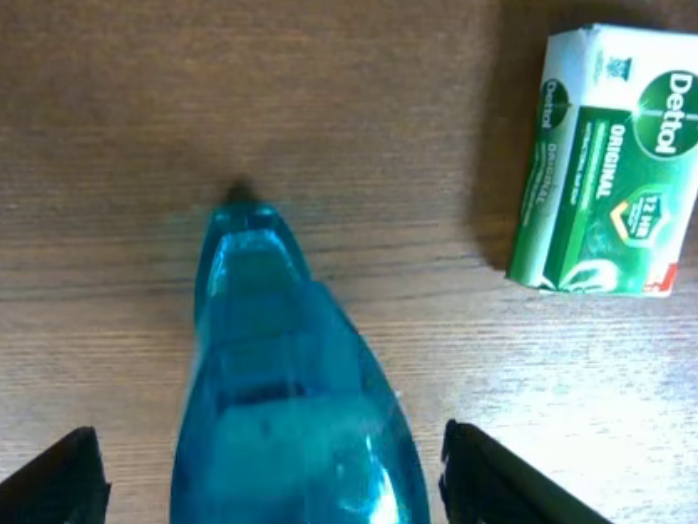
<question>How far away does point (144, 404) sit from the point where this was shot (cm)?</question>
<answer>20.1</answer>
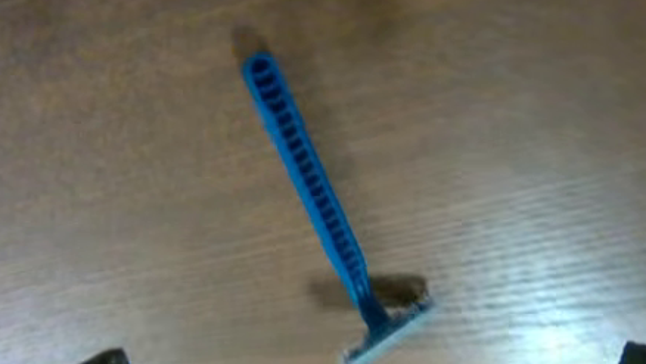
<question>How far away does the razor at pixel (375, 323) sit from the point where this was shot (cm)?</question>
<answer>18.1</answer>
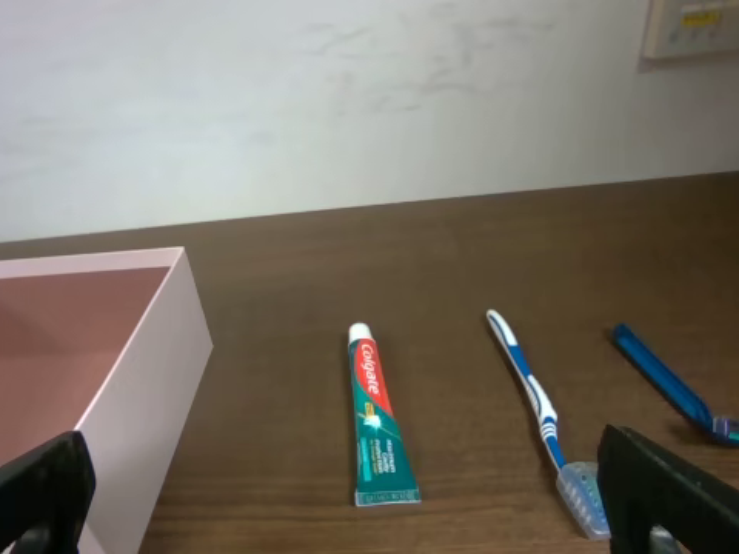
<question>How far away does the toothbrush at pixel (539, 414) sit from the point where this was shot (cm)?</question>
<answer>30.6</answer>
